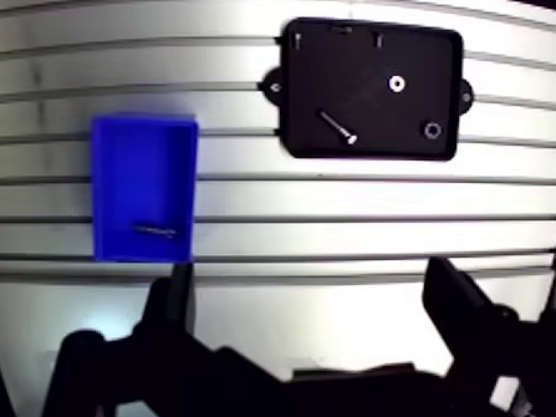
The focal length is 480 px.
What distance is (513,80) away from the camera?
20.36 inches

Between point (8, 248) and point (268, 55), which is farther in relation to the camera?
point (8, 248)

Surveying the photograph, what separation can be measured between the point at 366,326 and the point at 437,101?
0.291 meters

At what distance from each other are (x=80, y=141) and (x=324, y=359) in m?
0.406

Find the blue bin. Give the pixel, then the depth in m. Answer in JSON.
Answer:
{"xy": [146, 164], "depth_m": 0.509}

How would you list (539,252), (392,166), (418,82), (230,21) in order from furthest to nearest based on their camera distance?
(539,252), (392,166), (418,82), (230,21)

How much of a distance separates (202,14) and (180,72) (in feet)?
0.219

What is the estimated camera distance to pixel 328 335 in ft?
1.941

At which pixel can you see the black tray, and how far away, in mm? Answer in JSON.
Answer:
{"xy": [376, 113], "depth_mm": 513}

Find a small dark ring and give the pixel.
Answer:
(434, 128)

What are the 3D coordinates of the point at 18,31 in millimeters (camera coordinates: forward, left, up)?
(447, 284, 200)

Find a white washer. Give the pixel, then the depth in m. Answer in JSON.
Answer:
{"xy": [396, 82], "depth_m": 0.504}

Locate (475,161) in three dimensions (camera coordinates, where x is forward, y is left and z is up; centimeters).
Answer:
(54.6, -24.2, 5.8)

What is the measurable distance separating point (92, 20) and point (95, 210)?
0.206 m

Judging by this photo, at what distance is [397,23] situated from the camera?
0.484 m

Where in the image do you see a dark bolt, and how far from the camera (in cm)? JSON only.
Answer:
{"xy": [158, 230], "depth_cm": 52.8}

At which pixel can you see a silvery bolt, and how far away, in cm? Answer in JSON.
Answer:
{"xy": [336, 128], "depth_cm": 50.5}

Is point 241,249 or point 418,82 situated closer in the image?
point 418,82

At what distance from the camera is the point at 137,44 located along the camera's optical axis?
0.473 metres

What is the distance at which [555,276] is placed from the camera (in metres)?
0.609

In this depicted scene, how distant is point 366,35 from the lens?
0.485 metres

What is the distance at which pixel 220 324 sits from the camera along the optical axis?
572mm

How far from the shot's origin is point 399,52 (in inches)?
19.42
